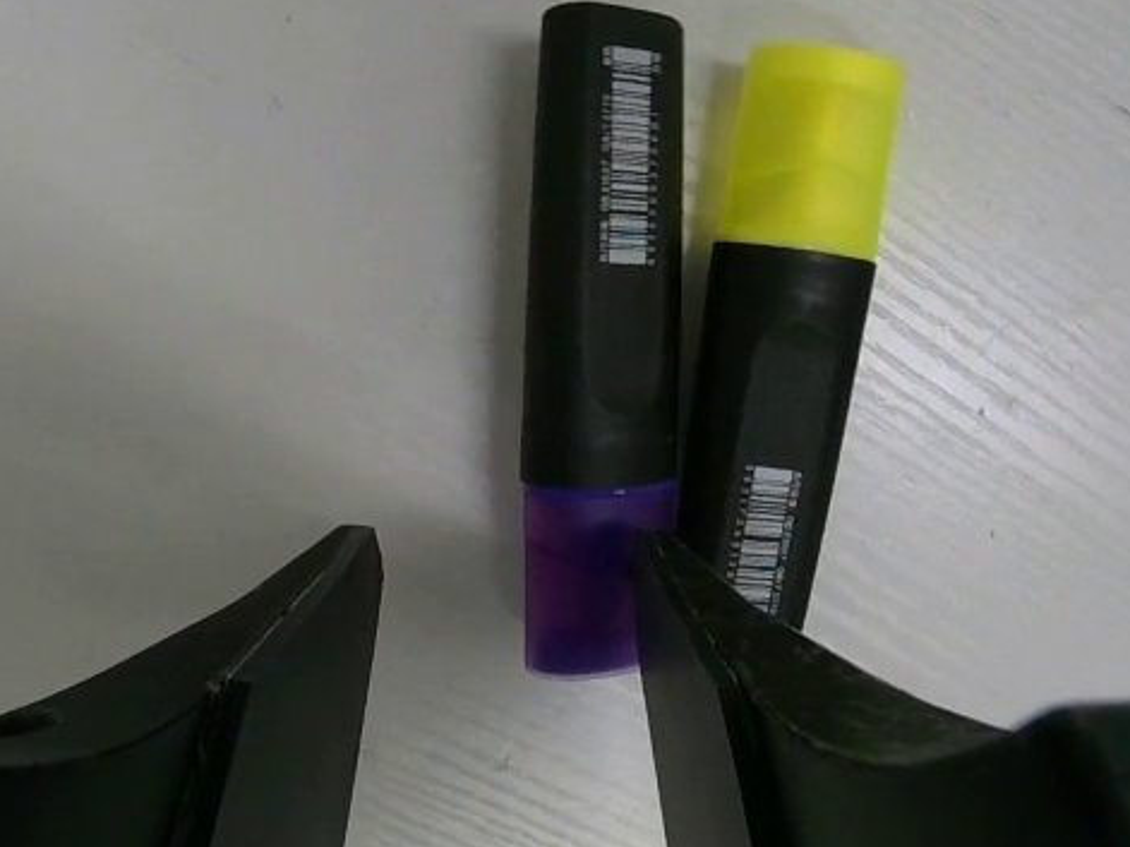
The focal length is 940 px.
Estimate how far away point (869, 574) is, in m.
0.174
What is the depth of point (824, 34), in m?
0.162
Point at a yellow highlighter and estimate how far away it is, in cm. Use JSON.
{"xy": [790, 262], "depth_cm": 15.0}
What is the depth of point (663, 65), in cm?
14.8
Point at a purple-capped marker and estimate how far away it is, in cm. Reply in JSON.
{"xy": [605, 253], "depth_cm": 14.8}
